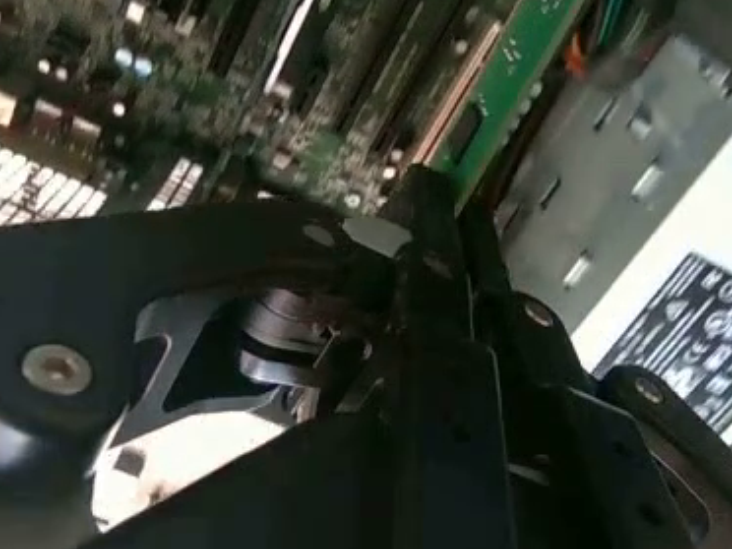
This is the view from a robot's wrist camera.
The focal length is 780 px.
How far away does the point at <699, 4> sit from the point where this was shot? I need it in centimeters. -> about 21.5 centimeters
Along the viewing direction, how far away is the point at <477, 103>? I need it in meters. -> about 0.175 meters
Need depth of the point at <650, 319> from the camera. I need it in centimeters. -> about 24.2 centimeters
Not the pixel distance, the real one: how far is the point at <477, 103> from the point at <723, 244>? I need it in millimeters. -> about 101 millimeters
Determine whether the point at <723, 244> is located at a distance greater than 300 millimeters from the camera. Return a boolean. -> false
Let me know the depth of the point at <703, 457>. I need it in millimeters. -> about 111 millimeters
